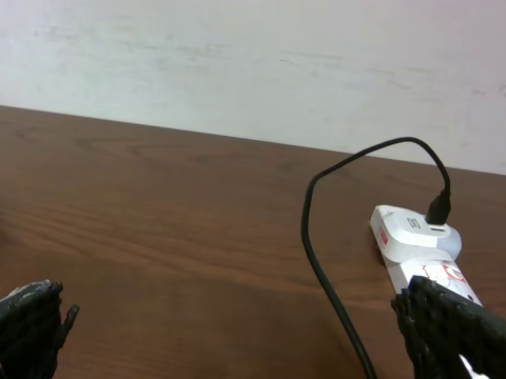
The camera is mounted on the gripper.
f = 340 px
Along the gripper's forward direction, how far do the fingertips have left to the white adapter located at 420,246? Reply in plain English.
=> Roughly 195 mm ahead of the tips.
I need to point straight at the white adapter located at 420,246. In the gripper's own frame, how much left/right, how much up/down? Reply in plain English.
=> It's 182 mm to the right and 110 mm down in the gripper's frame.
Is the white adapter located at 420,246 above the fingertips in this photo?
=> Yes.
